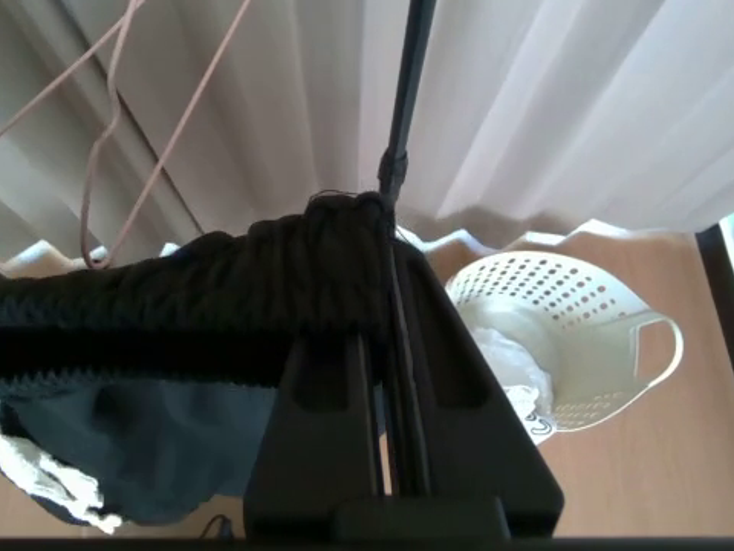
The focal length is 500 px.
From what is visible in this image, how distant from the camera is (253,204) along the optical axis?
1214 mm

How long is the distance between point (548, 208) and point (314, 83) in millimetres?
738

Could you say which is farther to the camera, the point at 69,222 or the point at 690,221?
the point at 690,221

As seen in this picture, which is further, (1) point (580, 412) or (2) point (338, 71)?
(1) point (580, 412)

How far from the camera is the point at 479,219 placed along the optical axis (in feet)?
4.494

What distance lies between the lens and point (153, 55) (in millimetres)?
738

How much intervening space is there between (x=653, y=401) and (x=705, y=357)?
0.209m

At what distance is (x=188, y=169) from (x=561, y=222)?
38.31 inches

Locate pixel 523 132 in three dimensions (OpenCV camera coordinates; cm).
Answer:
(31.3, -28.6, 101.4)

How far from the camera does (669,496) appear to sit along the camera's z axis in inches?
49.85

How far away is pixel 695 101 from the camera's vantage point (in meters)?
0.928

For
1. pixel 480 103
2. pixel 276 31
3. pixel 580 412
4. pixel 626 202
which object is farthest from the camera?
pixel 626 202

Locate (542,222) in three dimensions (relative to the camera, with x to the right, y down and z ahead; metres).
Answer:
(0.470, -0.142, 1.370)

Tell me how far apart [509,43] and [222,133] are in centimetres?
53.9

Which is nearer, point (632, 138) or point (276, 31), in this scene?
point (276, 31)

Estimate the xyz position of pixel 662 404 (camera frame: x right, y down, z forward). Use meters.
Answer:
(0.778, 0.341, 1.351)

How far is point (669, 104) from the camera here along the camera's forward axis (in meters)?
0.929

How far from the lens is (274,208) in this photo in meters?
1.217

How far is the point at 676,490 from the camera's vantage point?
1272mm

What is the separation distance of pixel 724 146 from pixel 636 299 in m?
0.363

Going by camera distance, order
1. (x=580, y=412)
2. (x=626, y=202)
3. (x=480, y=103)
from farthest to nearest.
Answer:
(x=626, y=202)
(x=580, y=412)
(x=480, y=103)

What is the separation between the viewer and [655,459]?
1.297 metres

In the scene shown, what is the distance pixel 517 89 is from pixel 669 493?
1.066 m
